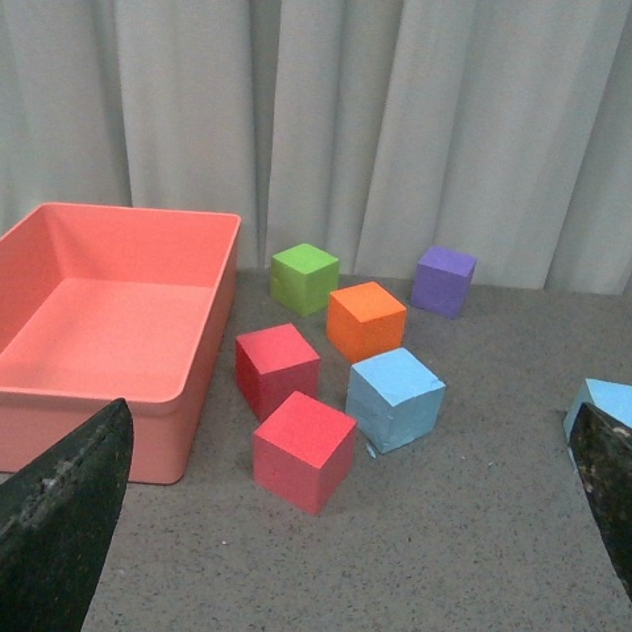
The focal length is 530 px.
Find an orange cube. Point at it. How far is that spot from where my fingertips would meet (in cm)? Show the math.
Where the fingertips would meet: at (352, 419), depth ≈ 10.2 cm
Orange cube: at (366, 319), depth ≈ 53.3 cm
Forward = object depth - fingertip depth = 53.3 - 10.2 = 43.1 cm
Right of the fingertips ≈ 5.8 cm
Down from the fingertips ≈ -2.3 cm
Distance = √(forward² + right² + down²) = √(43.1² + 5.8² + (-2.3)²) = 43.5 cm
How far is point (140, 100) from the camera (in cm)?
62.8
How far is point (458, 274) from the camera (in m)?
0.622
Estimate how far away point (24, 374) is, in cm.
52.4
